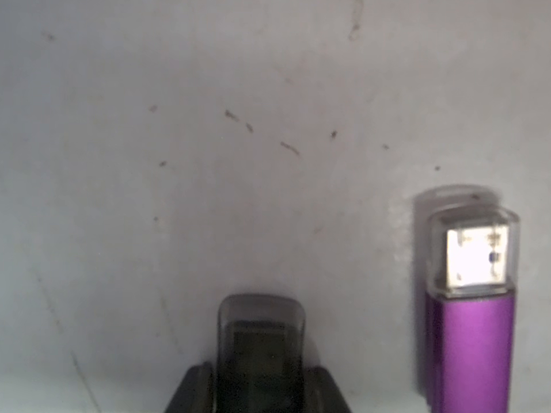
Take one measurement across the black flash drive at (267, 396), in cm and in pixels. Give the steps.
Real size ≈ 1.9 cm
Edge pixels: (216, 395), (301, 398)
Apparent size = sqrt((301 - 216)^2 + (398 - 395)^2) = 85 px
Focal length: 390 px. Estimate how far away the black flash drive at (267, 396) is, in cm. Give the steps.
Depth = focal length * real size / apparent size = 390 * 1.9 / 85 = 8.7 cm
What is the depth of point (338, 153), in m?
0.078
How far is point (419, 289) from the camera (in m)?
0.087
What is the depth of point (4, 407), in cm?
10.3
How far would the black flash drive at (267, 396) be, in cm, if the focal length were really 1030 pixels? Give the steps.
Depth = focal length * real size / apparent size = 1030 * 1.9 / 85 = 23.0 cm
